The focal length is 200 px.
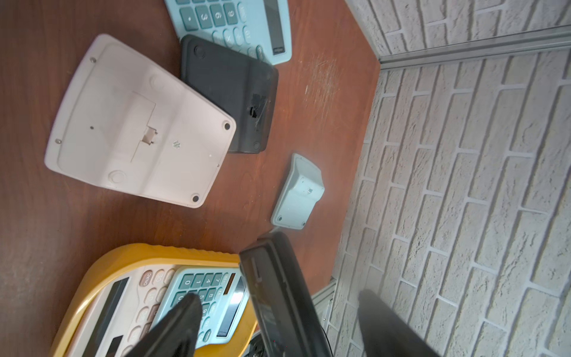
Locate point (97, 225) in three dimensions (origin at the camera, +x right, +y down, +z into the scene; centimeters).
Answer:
(-19.0, 4.0, 20.7)

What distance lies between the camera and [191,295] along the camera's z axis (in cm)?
8.7

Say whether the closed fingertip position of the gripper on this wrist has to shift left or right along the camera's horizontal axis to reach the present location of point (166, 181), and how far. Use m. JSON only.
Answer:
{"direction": "left", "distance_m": 0.124}

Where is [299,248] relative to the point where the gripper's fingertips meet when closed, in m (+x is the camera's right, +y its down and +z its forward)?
(0.048, 0.104, 0.420)

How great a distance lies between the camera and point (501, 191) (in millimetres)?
476

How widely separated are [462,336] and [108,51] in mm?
836

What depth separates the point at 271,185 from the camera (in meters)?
0.39

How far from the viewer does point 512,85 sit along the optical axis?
477mm

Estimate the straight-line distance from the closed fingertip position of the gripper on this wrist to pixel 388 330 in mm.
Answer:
45

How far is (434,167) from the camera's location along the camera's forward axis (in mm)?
565

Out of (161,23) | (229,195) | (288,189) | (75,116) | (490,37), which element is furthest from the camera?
(490,37)

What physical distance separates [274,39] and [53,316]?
0.38 meters

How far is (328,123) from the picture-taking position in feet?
1.58

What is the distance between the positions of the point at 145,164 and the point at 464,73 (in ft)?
2.48

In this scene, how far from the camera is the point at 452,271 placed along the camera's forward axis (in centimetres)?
52.5

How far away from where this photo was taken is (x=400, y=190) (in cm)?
61.6

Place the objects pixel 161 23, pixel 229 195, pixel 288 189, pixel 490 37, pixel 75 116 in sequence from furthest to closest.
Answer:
1. pixel 490 37
2. pixel 288 189
3. pixel 229 195
4. pixel 161 23
5. pixel 75 116

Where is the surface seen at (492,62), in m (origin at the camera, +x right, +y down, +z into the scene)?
(0.530, -0.285, 0.501)

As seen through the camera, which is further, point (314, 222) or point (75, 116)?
point (314, 222)

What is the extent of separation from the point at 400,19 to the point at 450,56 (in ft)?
0.59

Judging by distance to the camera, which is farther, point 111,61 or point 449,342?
point 449,342

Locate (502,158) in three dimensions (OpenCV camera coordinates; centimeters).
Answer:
(53.1, -5.8, 47.9)

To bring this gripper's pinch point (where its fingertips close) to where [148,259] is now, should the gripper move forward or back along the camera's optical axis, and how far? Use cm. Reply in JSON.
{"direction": "forward", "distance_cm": 10.7}

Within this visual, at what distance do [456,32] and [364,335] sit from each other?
0.70 meters

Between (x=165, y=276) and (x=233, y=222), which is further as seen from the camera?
(x=233, y=222)

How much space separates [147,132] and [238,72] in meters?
0.12

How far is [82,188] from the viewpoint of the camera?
0.633ft
